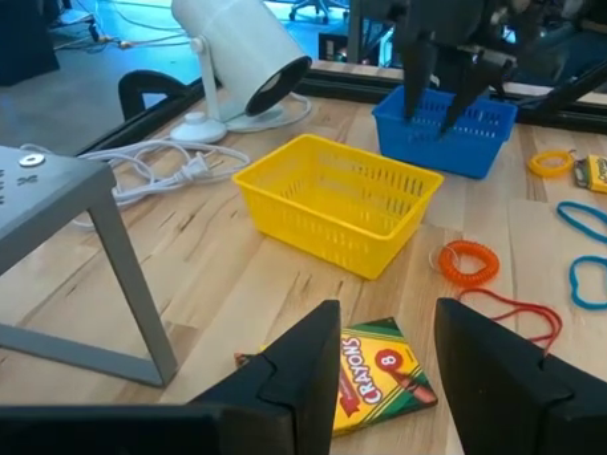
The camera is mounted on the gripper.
If the orange coil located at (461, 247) swapped spots with whatever lies at the centre of the frame, would the orange coil head right or left?
[1] left
[2] right
Answer:
[1] left
Does hugging the left side of the frame give less or more clearance from the orange coil than hugging the right side?
[1] less
[2] more
Answer:
[2] more
